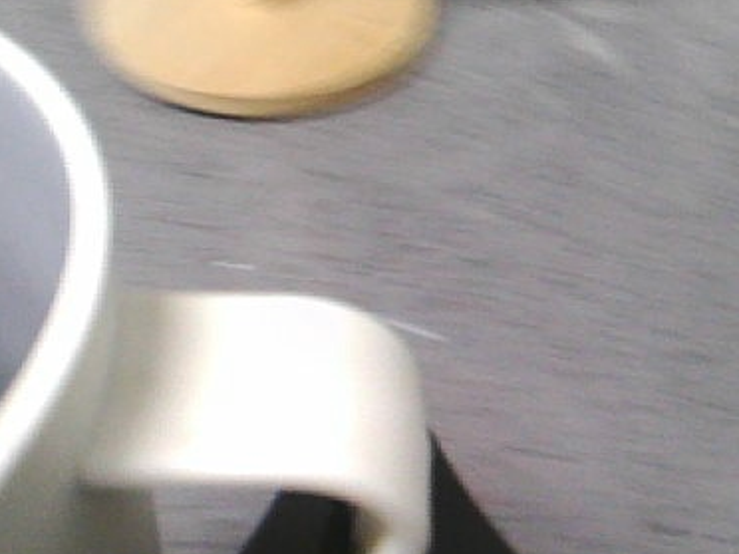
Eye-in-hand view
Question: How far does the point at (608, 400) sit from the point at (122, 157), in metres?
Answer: About 0.174 m.

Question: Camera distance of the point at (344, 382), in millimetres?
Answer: About 86 mm.

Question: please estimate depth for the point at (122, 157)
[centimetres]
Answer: About 32.1 cm.

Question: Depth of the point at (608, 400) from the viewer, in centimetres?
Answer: About 24.8 cm.

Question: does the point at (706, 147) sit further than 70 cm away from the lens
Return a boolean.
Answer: False

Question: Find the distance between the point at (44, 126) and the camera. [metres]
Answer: About 0.091 m.

